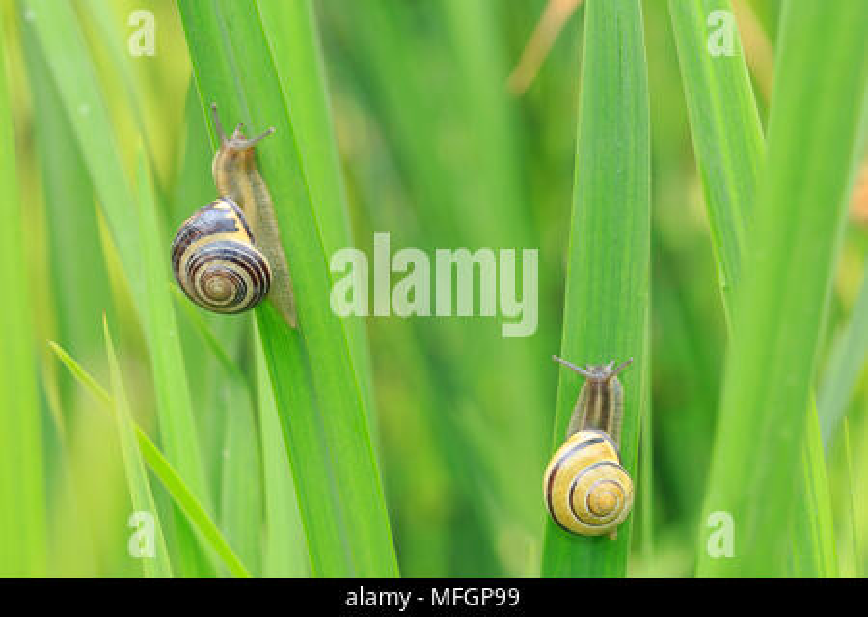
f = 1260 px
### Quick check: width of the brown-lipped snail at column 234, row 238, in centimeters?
2.2 centimeters

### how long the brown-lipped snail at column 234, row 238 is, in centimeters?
4.2 centimeters

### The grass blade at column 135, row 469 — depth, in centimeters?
25.1 centimeters

